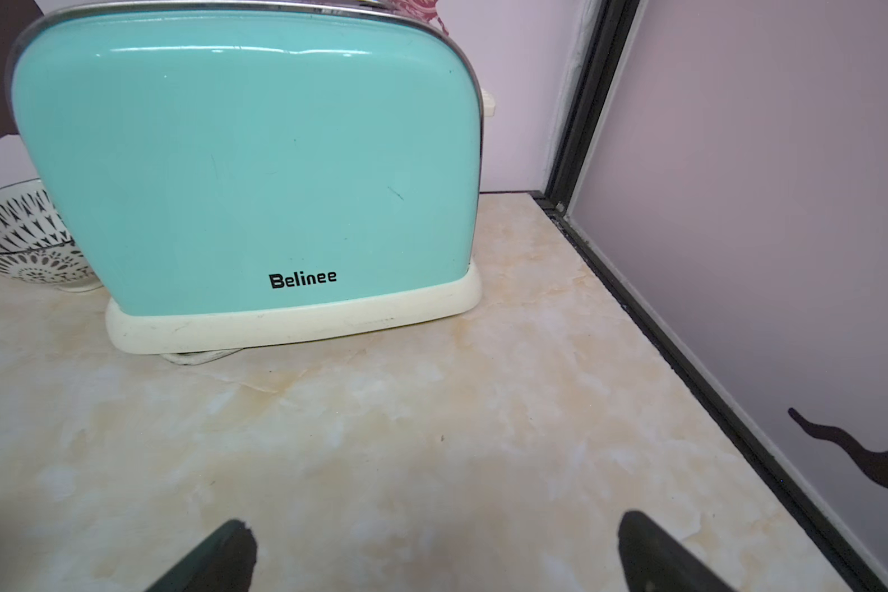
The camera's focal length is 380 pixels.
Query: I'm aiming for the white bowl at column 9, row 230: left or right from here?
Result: The white bowl at column 9, row 230? left.
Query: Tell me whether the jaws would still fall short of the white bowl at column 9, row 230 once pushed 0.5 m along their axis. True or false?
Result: false
